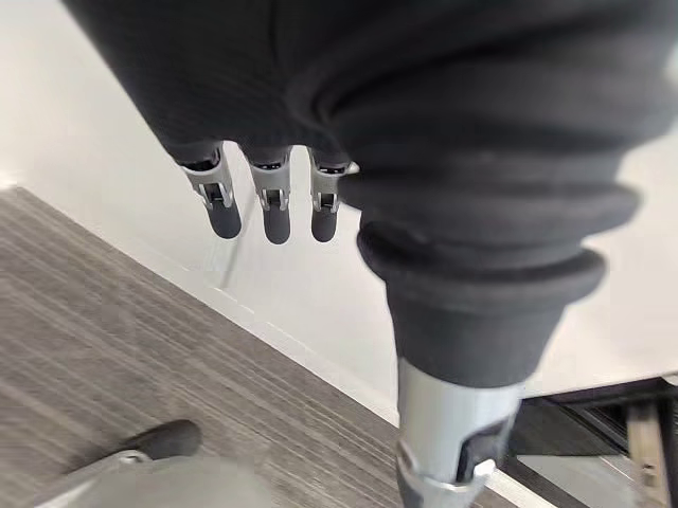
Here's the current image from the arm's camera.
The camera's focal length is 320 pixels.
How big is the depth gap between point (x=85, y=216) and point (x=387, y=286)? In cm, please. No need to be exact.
55 cm
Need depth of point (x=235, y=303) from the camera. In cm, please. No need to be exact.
66 cm
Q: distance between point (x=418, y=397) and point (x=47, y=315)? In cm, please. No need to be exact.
69 cm
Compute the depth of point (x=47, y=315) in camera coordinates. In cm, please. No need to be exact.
53 cm
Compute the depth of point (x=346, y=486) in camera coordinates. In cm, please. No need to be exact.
60 cm
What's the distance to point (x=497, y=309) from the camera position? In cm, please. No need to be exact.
5 cm
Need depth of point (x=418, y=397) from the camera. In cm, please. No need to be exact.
7 cm
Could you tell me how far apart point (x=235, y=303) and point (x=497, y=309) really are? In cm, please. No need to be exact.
66 cm
